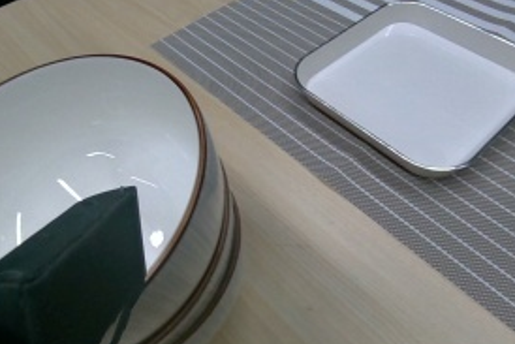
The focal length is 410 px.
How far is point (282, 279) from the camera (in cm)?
23.6
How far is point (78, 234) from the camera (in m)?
0.07
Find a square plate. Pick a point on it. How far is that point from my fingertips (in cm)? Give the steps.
Where the fingertips would meet: at (328, 196), depth ≈ 11.2 cm
Square plate: at (425, 83), depth ≈ 32.4 cm
Ahead = object depth - fingertip depth = 32.4 - 11.2 = 21.2 cm
Right of the fingertips ≈ 9.4 cm
Down from the fingertips ≈ -7.7 cm
Total distance = √(ahead² + right² + down²) = √(21.2² + 9.4² + (-7.7)²) = 24.4 cm
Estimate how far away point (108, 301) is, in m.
0.07
